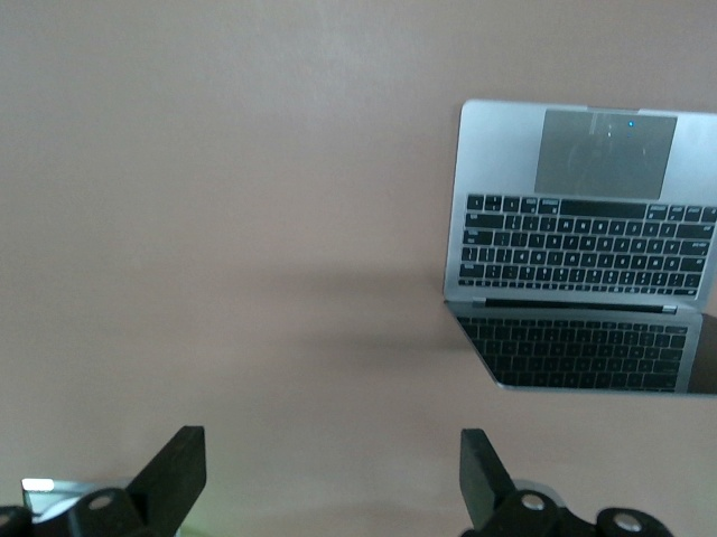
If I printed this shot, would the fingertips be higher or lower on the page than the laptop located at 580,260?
lower
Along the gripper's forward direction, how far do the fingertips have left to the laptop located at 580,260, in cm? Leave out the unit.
31.3
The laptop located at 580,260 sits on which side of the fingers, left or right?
right
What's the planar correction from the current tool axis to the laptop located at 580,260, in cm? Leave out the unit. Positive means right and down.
[24.8, -5.0]
